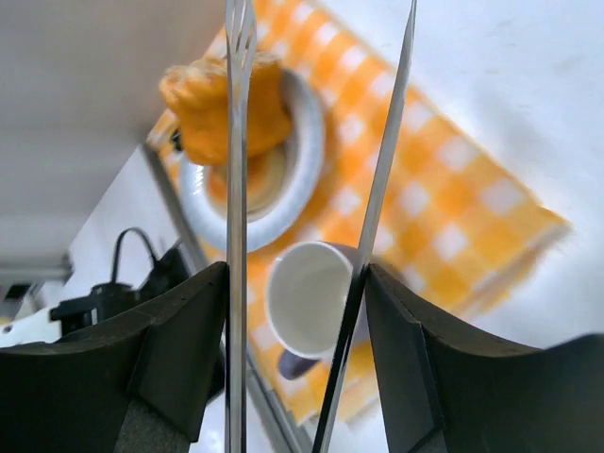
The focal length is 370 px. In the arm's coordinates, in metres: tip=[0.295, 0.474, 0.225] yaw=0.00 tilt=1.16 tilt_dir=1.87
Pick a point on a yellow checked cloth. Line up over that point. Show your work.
Yellow checked cloth: pixel (464, 231)
Where the gripper would land: (434, 283)
Gap right in the image ≈ 0.028 m
Gap up in the image ≈ 0.038 m
Image right, in the arm's axes = (cos(yaw), sin(yaw)) = (cos(0.00), sin(0.00)) = (1.000, 0.000)
Image up, in the arm's axes = (-sin(yaw), cos(yaw)) = (0.000, 1.000)
Move = gap right · image right + gap up · image up = 0.028 · (1.000, 0.000) + 0.038 · (0.000, 1.000) = (0.028, 0.038) m
Goal = tip + move = (0.295, 0.474) + (0.028, 0.038) = (0.323, 0.512) m
Length of the move = √(0.028² + 0.038²) = 0.047 m
Lined up already (within 0.02 m)? 0.047 ≥ 0.02, so no
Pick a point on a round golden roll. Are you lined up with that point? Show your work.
Round golden roll: pixel (193, 90)
Where the gripper would land: (434, 283)
Gap right in the image ≈ -0.159 m
Gap up in the image ≈ 0.165 m
Image right, in the arm's axes = (cos(yaw), sin(yaw)) = (cos(0.00), sin(0.00)) = (1.000, 0.000)
Image up, in the arm's axes = (-sin(yaw), cos(yaw)) = (0.000, 1.000)
Move = gap right · image right + gap up · image up = -0.159 · (1.000, 0.000) + 0.165 · (0.000, 1.000) = (-0.159, 0.165) m
Goal = tip + move = (0.295, 0.474) + (-0.159, 0.165) = (0.136, 0.639) m
Length of the move = √((-0.159)² + 0.165²) = 0.229 m
Lined up (within 0.02 m)? 0.229 ≥ 0.02, so no
